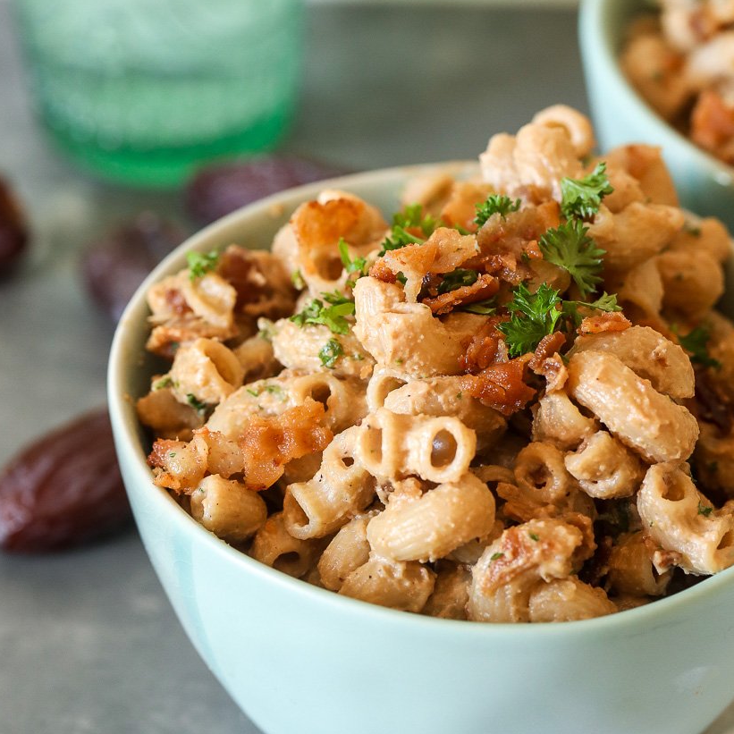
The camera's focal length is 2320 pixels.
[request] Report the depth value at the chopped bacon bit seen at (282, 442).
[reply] 0.390 meters
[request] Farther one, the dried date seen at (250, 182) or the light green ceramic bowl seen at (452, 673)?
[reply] The dried date
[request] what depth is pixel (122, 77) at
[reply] 0.601 meters
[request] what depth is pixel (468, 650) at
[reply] 0.369 meters
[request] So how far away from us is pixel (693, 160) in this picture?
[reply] 0.483 meters
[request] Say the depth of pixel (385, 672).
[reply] 0.377 meters
